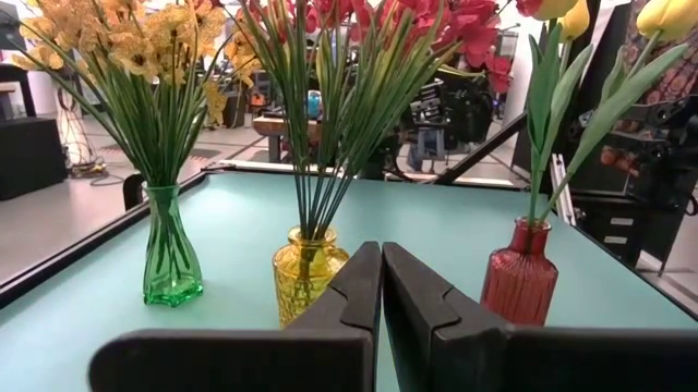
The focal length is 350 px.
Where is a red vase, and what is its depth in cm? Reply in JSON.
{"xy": [521, 272], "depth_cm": 30.4}
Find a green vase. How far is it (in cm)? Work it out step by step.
Location: (172, 282)
Endpoints: (172, 186), (172, 306)
Size in the image = 306 - 186 = 120 px
Real size: about 12.7 cm
Depth = focal length * real size / size in the image = 350 * 12.7 / 120 = 37.0 cm
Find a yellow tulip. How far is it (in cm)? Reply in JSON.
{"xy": [674, 17], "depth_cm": 24.7}
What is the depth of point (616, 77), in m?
0.276
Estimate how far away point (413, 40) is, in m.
0.243
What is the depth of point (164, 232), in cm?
36.1
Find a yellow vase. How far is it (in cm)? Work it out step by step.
Location: (309, 261)
Endpoints: (277, 299), (331, 229)
Size in the image = sqrt((331 - 277)^2 + (299 - 229)^2) = 88 px
Real size: about 8.3 cm
Depth = focal length * real size / size in the image = 350 * 8.3 / 88 = 33.0 cm
